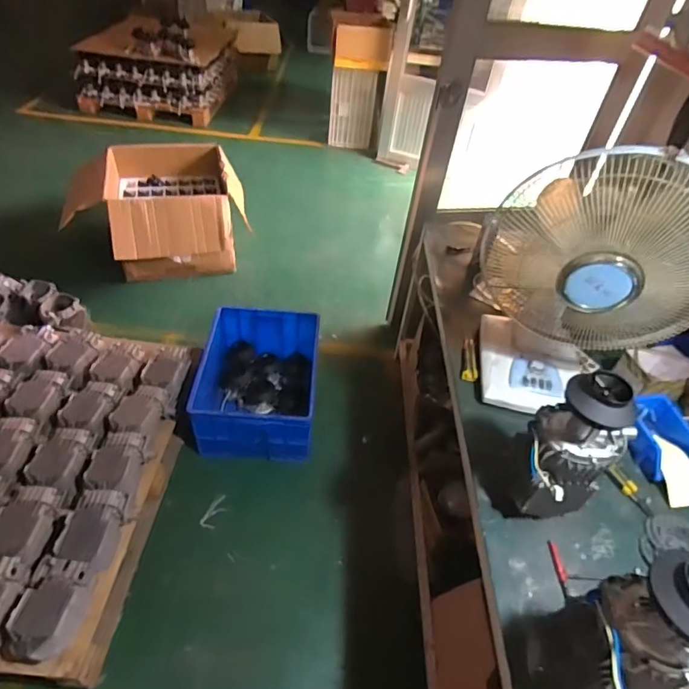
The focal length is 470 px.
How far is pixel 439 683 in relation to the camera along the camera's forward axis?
1.196m

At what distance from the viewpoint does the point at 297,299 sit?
2.542m

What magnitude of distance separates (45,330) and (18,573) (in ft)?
2.970

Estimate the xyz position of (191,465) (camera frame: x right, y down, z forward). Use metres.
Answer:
(-0.535, 0.421, 1.655)

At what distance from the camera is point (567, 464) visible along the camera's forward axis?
2.576 ft

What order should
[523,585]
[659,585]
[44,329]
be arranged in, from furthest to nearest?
[44,329] > [523,585] > [659,585]

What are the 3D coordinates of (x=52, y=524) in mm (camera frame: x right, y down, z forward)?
(-810, 501, 1315)

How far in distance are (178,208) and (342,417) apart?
1185mm

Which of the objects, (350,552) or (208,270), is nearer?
(350,552)

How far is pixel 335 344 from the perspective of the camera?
7.533 feet

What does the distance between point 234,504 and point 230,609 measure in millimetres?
313

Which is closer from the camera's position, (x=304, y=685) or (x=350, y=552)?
(x=304, y=685)

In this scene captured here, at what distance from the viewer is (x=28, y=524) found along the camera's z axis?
50.45 inches

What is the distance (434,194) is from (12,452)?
5.497 ft

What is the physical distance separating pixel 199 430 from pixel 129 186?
1.561 m

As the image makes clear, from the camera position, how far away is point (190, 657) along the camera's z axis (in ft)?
4.363

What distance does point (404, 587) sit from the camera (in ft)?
4.687

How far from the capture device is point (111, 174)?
2355mm

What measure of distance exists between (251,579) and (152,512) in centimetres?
38.4

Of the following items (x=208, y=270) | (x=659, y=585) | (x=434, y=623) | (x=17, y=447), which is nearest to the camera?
(x=659, y=585)

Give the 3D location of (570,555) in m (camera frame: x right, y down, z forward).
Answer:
(0.420, 0.393, 0.881)

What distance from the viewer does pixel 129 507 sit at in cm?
137.4

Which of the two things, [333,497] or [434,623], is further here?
[333,497]
